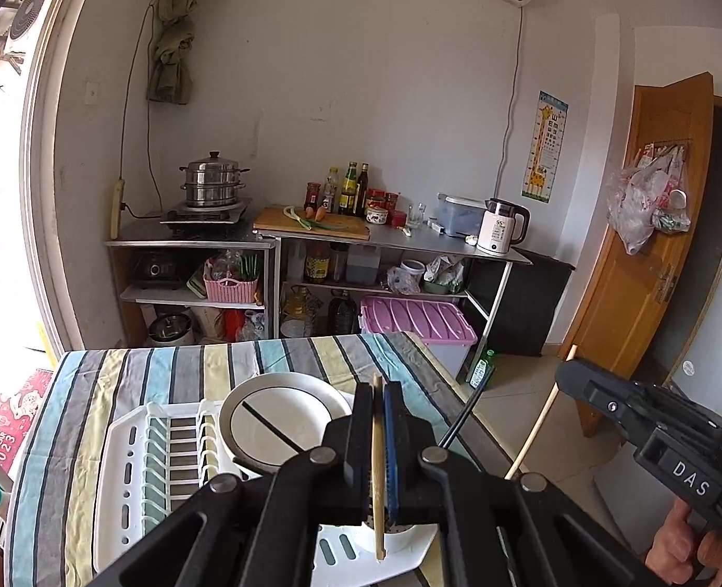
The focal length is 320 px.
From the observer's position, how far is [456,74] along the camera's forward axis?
1.33m

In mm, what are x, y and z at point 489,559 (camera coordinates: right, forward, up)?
(24, 41, -50)

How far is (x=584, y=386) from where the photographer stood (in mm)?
132

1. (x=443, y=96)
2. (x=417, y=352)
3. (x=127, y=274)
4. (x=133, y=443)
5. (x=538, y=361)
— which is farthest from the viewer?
(x=538, y=361)

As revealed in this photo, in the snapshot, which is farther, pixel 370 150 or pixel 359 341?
pixel 370 150

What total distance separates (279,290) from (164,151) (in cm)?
96.1

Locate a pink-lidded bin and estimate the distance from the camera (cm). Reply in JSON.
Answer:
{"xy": [418, 320], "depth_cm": 151.2}

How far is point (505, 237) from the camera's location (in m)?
1.27

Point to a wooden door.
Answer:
(657, 242)

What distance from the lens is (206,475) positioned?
1.002 feet

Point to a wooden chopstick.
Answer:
(377, 492)

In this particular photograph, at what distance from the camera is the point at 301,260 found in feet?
4.96

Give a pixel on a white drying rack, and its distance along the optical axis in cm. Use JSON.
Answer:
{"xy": [136, 472], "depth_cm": 27.8}

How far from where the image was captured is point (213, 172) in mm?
1115

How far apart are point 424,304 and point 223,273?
1.00 m

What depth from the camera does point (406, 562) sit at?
240 mm

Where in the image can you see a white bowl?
(277,419)

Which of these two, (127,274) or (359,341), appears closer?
(359,341)

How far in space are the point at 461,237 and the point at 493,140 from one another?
61.6 centimetres

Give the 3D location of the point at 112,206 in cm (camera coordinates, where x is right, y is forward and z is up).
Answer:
(-97.5, 94.5, 35.1)

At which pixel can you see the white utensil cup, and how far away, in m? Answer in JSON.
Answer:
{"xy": [407, 537], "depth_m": 0.246}

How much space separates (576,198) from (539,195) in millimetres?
287

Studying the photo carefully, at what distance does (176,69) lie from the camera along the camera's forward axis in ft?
3.41
